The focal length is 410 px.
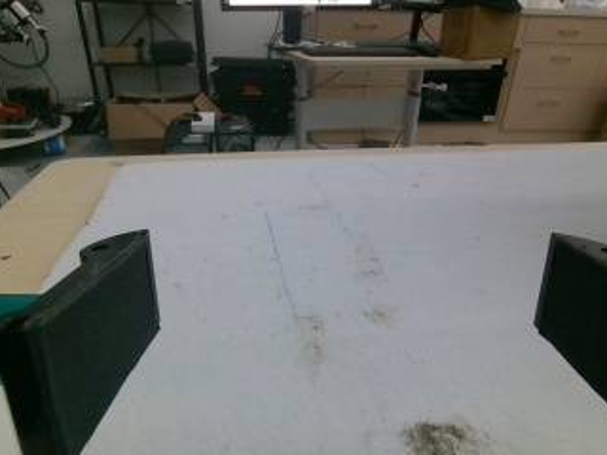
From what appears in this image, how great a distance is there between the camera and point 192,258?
0.289 meters

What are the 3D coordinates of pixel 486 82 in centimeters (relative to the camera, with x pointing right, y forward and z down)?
(119.6, 267.1, -94.9)

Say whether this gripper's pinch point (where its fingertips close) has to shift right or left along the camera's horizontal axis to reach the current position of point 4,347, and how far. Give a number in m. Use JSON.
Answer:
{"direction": "left", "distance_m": 0.050}

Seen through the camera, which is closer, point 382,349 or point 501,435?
point 501,435

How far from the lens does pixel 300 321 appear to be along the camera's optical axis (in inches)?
9.17

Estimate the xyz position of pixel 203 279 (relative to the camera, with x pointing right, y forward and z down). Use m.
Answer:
(-0.065, 0.268, 0.034)

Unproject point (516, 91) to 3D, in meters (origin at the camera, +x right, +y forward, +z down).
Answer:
(1.401, 2.681, -0.891)

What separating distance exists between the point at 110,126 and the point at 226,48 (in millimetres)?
1083

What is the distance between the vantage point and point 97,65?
2.720 metres

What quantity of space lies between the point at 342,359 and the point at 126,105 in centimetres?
246.9

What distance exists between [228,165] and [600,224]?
0.369m

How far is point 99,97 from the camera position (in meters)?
2.869

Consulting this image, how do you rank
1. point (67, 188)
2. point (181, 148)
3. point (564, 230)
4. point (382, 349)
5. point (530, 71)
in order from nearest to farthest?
point (382, 349), point (564, 230), point (67, 188), point (181, 148), point (530, 71)

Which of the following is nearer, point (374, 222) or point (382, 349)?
point (382, 349)

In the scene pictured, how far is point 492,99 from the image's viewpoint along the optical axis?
271.9 cm

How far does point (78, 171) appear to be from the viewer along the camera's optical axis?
0.470 m

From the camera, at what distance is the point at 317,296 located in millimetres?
254

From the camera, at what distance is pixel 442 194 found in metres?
0.409

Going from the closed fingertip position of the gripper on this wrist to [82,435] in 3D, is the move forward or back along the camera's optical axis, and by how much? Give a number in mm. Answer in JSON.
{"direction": "back", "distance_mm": 49}

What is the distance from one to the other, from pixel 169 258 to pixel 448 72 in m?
2.767

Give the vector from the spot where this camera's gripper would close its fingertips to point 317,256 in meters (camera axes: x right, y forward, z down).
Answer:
(0.000, 0.182, 0.013)

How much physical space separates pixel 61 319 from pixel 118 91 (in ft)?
10.863

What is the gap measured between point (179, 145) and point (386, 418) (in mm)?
1556

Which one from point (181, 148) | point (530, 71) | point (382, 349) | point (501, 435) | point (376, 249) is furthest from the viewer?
point (530, 71)

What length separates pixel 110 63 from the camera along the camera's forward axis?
9.010ft

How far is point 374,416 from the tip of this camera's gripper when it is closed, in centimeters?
10.0

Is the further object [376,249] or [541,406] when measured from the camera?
[376,249]
